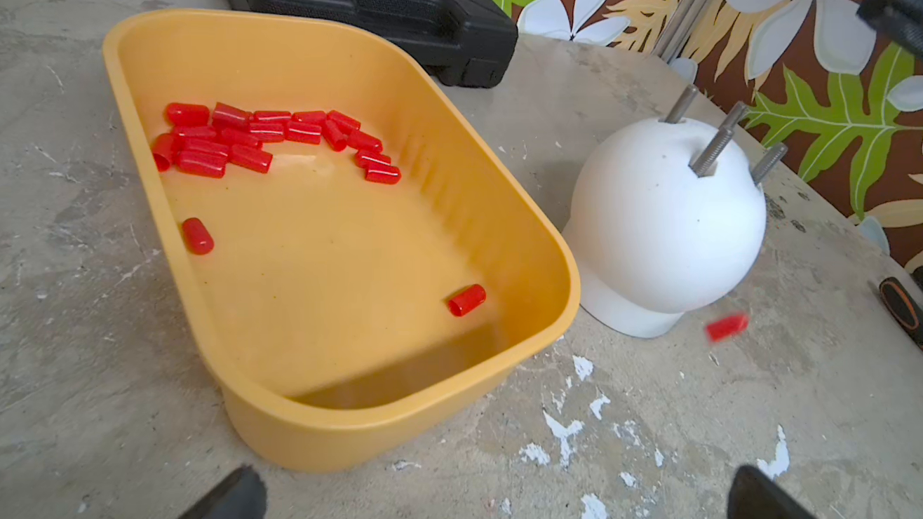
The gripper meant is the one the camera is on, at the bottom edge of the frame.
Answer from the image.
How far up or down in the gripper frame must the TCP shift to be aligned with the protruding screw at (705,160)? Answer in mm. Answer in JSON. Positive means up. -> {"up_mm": 4}
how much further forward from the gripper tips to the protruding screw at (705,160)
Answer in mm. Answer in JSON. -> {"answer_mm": 179}
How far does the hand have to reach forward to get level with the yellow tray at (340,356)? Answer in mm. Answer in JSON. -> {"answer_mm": 111}
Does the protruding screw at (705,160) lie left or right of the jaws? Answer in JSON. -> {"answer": "right"}
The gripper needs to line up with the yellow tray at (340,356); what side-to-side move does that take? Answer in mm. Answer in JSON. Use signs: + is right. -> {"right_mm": -76}
